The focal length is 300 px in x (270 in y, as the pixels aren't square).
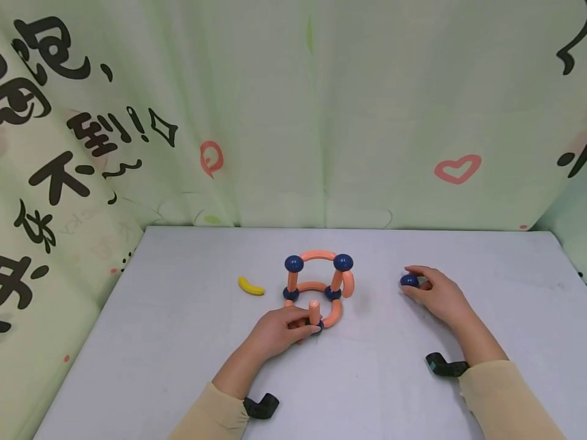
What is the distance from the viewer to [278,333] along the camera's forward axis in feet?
1.709

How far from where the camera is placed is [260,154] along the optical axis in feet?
2.052

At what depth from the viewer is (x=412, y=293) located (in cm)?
61.4

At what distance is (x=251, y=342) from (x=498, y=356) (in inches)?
15.15

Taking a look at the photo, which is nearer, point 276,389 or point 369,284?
point 276,389

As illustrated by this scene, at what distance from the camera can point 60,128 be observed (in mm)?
514

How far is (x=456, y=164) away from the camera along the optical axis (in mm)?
624

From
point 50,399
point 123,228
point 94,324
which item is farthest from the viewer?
point 123,228

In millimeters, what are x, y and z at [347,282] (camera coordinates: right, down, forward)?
(94, 120, 531)

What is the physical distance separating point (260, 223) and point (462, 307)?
0.468 metres

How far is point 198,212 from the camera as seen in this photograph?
0.751 meters

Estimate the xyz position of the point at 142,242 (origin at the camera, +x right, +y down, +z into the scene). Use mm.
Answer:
(-393, 65, 748)

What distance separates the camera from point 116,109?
21.61 inches

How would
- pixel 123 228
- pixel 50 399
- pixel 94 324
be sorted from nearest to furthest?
pixel 50 399
pixel 94 324
pixel 123 228

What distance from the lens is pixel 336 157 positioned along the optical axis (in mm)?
618

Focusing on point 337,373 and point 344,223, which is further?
point 344,223

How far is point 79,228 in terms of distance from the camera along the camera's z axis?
58.6 centimetres

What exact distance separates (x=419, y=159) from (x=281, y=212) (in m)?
0.327

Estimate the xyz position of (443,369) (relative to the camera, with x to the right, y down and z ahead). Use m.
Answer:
(0.243, 0.271, 0.510)

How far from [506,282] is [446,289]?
6.89 inches

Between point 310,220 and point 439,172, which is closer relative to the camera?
point 439,172

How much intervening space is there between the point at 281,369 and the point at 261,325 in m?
0.092

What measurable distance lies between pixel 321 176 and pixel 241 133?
0.649 ft
